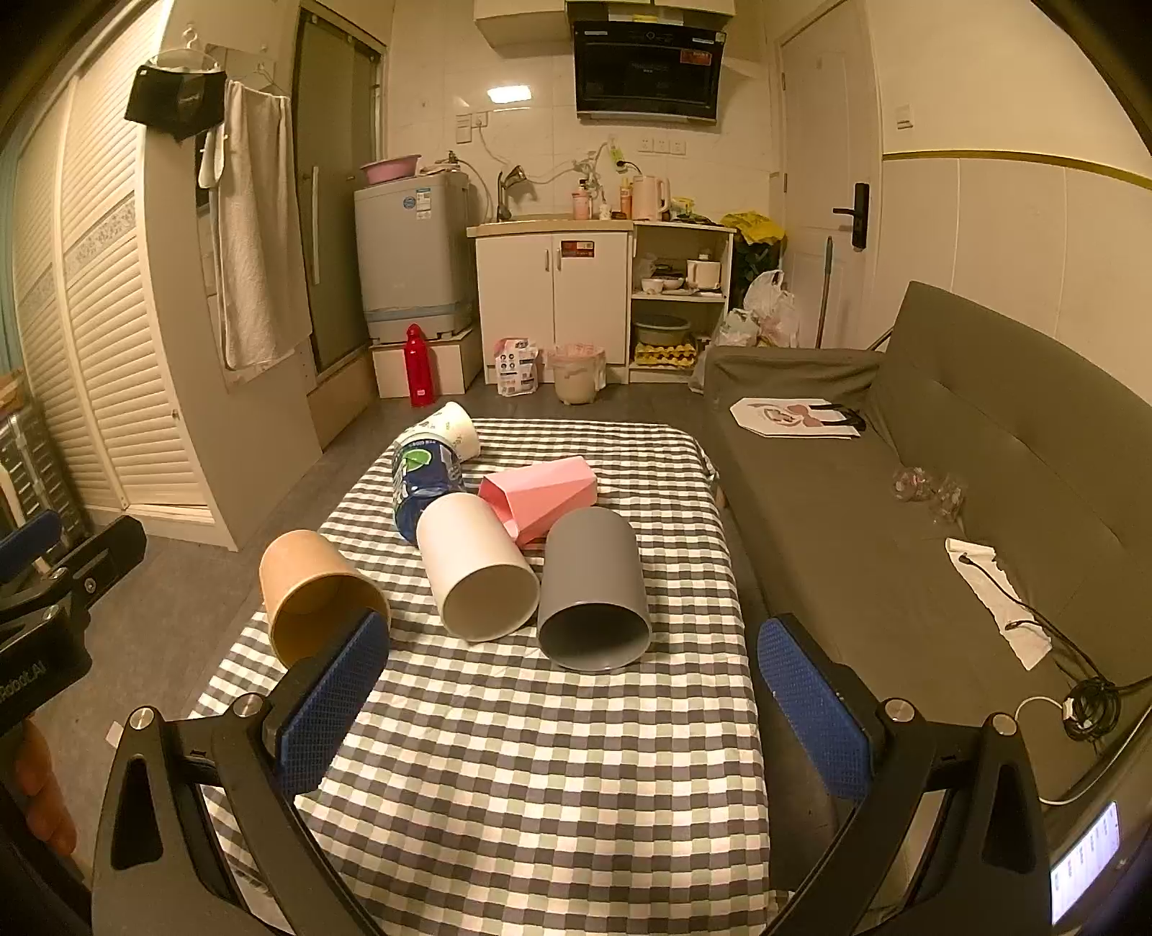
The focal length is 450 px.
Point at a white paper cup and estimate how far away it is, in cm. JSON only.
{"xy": [486, 590], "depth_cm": 27.7}
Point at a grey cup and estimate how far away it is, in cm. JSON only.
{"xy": [594, 603], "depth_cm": 24.2}
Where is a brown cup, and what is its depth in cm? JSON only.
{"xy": [297, 628], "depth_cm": 27.3}
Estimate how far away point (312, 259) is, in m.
1.398
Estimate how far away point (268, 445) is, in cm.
123.6
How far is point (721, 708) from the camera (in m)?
0.241
